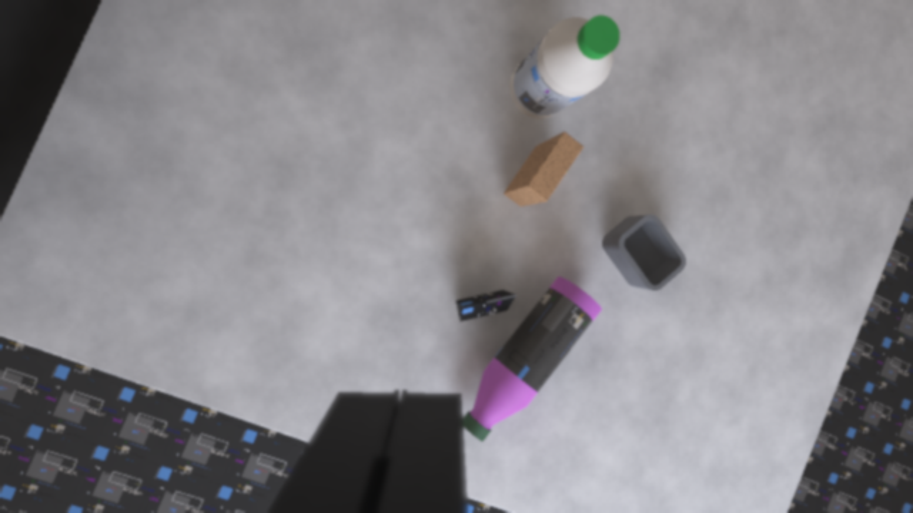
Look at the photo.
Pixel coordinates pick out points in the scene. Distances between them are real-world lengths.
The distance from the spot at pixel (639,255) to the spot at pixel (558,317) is 13.4 cm.
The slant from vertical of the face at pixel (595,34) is 90°.
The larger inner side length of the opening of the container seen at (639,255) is 6.0 cm.
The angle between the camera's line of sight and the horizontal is 80°.
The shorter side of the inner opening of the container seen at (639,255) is 4.3 cm.
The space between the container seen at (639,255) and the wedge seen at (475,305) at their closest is 12.0 cm.
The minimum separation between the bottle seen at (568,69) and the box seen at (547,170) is 2.9 cm.
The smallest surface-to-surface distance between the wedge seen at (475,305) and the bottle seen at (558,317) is 1.9 cm.
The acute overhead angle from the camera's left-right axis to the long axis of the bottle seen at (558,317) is 50°.
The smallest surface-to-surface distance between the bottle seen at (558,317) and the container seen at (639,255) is 5.2 cm.
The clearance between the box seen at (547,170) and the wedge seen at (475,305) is 8.9 cm.
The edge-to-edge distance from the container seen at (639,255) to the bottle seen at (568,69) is 13.7 cm.
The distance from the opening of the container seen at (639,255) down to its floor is 3.3 cm.
